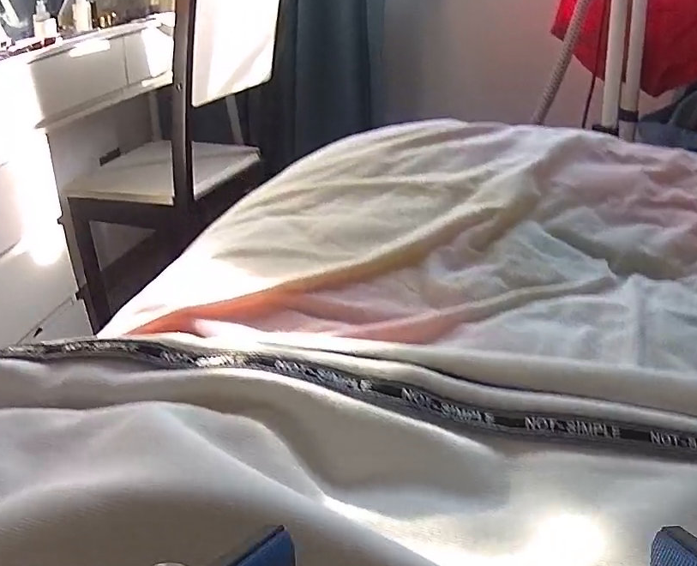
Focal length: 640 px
How much distance separates the camera from the spot at (24,3)? (in cm) No need to be exact. Spell it out.
One hundred thirty-six centimetres.
What's the camera's distance to the spot at (330,492)? (in cm) No need to be exact. Spell it out.
Twenty-three centimetres.
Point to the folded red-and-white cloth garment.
Not in this picture.
Where in the image can you see the dark chair?
(210,68)
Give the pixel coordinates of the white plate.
Not in the image.
Identify whichever of the spot at (84,109) and the bed @ (639,231) lies farther from the camera.
The spot at (84,109).
